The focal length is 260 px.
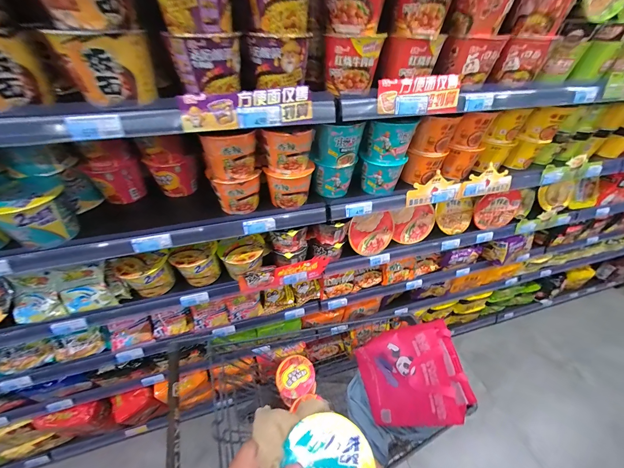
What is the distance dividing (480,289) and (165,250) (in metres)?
1.536

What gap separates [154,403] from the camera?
1058 mm

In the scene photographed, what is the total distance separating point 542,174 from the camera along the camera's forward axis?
918mm

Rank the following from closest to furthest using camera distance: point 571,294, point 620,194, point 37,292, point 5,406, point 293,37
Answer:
point 293,37
point 37,292
point 5,406
point 620,194
point 571,294

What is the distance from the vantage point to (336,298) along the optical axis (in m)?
1.067

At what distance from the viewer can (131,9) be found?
1.319ft

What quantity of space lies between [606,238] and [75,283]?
2.422 meters

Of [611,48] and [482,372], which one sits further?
[482,372]

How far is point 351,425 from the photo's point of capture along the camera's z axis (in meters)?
0.413

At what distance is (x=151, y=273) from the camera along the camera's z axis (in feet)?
2.352

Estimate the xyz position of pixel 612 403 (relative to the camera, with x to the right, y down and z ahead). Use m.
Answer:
(1.675, 0.948, 1.470)

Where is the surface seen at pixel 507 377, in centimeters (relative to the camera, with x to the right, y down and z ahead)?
(109.3, 80.4, 147.6)

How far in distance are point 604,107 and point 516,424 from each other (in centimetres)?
146.4

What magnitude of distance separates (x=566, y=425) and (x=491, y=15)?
209.3 cm

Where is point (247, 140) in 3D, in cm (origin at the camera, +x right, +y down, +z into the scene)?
(-14.2, -20.6, 58.4)

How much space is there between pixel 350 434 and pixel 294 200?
506 millimetres

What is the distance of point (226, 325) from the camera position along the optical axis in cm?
96.1

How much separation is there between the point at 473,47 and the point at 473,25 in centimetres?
4.0

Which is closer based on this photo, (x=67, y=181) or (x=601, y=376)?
(x=67, y=181)

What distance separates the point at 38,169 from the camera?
0.587 m

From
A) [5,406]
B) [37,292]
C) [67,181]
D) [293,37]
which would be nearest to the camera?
[293,37]

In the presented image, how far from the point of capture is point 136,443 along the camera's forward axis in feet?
3.794

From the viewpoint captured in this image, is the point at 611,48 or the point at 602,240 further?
the point at 602,240
